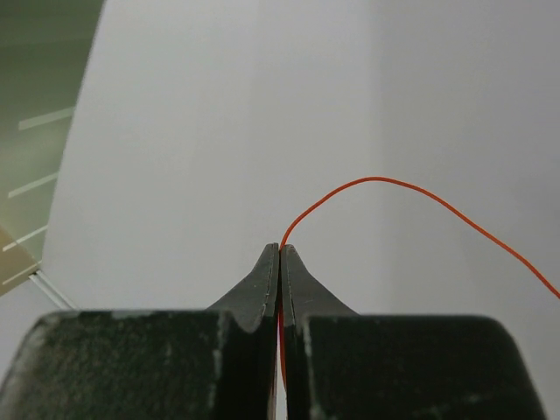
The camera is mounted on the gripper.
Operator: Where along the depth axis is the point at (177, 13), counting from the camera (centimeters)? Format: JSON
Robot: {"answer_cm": 36.2}
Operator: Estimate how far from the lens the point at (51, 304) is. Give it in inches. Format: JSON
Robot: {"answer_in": 35.0}
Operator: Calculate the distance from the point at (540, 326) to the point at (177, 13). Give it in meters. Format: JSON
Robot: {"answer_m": 0.498}
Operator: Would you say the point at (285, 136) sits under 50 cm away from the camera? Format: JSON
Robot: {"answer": true}
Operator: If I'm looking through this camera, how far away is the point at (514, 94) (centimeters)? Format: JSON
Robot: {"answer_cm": 26.4}
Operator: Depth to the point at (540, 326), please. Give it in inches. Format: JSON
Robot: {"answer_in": 13.5}
